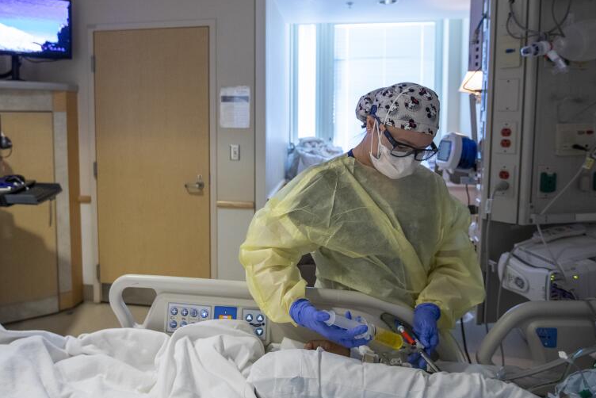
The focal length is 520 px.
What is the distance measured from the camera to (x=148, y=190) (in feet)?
11.6

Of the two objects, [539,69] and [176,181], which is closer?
[539,69]

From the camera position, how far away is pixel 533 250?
2.38 metres

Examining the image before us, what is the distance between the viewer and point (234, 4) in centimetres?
328

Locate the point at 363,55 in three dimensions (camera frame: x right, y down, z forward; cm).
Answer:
(65, -141, 507)

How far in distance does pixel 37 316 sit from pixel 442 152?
278cm

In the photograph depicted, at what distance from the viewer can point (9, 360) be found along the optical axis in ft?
3.99

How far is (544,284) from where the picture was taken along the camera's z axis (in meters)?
2.21

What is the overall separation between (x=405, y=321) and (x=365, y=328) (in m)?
0.23

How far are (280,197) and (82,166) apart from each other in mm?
2642

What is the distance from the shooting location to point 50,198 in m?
2.84

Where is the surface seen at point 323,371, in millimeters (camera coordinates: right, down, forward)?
(54, 359, 1078)

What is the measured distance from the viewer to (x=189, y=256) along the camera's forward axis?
11.7ft

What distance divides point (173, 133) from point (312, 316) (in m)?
2.51

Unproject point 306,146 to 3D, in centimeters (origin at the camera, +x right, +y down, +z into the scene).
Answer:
(8, -49, 481)

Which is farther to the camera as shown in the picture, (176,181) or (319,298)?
(176,181)

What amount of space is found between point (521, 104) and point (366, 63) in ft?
9.16

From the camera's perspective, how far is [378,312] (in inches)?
54.2

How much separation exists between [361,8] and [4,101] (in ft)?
8.73

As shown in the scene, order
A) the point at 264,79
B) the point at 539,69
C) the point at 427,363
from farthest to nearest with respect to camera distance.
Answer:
the point at 264,79 → the point at 539,69 → the point at 427,363

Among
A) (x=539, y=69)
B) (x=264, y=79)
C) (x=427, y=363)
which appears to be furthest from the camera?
(x=264, y=79)

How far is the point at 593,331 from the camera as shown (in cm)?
139

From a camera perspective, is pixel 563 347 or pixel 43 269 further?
pixel 43 269
